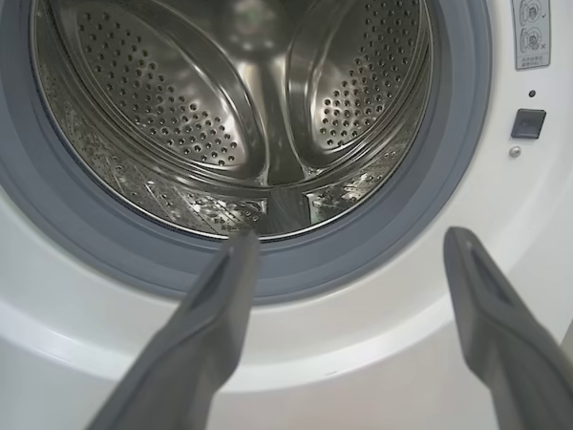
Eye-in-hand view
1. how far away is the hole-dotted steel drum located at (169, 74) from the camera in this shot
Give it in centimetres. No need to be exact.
67 cm
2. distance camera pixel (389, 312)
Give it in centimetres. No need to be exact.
41 cm
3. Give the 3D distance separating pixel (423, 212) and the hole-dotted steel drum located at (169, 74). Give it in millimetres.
456 mm
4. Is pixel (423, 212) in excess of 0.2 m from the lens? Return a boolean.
true
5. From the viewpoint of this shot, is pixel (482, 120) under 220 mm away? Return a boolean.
false
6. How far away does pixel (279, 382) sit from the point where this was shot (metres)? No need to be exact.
0.42 m
